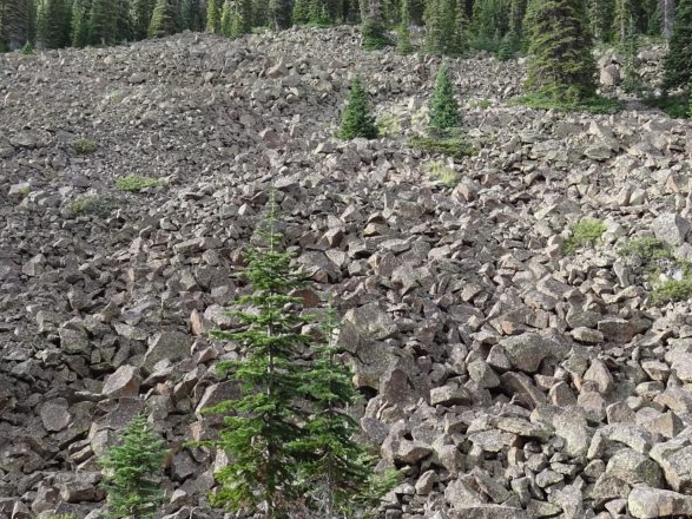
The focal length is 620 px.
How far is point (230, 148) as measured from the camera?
30.2 metres

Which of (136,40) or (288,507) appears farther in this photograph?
(136,40)

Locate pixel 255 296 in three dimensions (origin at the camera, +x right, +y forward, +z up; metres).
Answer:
(-1.23, 8.73, -0.52)

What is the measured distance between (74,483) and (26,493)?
914 millimetres

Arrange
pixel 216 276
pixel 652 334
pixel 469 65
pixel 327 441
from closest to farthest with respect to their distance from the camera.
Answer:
pixel 327 441
pixel 652 334
pixel 216 276
pixel 469 65

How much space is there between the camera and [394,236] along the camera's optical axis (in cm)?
1974

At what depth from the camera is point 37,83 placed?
3935 centimetres

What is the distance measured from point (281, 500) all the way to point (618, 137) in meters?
23.7

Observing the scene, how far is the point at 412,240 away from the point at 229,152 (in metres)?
13.5

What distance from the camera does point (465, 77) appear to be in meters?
45.8

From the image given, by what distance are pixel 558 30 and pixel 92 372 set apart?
33.9m

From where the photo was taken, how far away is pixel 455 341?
15.3 m

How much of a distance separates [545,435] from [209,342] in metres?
8.38

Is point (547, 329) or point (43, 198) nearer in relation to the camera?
point (547, 329)

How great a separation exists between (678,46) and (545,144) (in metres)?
23.3

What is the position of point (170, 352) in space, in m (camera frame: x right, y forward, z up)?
(-4.32, 15.83, -2.31)

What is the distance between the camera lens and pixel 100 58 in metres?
48.7

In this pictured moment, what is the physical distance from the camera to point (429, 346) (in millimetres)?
15170

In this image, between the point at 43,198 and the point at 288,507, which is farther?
the point at 43,198

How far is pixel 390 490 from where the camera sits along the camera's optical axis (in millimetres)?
10721

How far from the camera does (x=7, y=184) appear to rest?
2410 cm

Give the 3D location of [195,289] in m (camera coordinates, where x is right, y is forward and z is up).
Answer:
(-4.25, 18.10, -0.86)

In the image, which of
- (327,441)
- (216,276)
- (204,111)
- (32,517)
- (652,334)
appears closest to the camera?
(327,441)
